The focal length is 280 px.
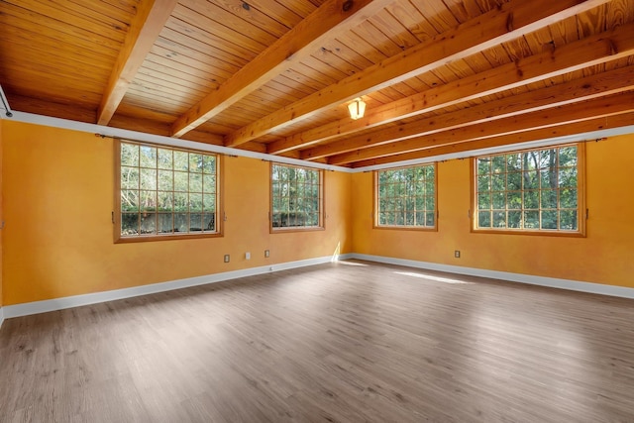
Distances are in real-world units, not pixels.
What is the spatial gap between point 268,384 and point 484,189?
487 cm

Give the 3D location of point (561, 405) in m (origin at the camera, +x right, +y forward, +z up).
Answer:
(1.47, 1.66, -1.17)

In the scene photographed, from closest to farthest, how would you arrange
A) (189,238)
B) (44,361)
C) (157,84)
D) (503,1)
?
1. (503,1)
2. (44,361)
3. (157,84)
4. (189,238)

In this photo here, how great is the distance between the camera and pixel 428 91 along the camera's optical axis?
9.93 ft

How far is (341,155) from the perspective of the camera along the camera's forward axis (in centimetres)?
628

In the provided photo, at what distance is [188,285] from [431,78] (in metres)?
4.33

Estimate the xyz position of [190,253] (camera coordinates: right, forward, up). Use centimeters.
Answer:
(-200, 438, -66)

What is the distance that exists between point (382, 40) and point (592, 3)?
1223 mm

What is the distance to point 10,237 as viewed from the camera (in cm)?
307

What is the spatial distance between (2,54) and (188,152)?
220 centimetres

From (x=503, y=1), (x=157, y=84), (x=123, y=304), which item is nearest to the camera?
(x=503, y=1)

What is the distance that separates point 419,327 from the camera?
2.80 metres

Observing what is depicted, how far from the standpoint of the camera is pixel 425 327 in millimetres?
2797

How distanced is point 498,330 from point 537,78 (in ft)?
7.73

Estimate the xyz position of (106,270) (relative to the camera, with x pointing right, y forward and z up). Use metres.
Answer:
(-2.78, 3.64, -0.78)

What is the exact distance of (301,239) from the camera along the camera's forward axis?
592 cm

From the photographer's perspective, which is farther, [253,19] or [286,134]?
[286,134]

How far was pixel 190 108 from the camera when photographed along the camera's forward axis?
140 inches

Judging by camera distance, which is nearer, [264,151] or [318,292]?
[318,292]

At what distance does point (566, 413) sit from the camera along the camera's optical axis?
160 cm

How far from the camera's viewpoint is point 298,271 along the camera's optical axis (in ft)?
17.7

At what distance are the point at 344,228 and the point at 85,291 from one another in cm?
502
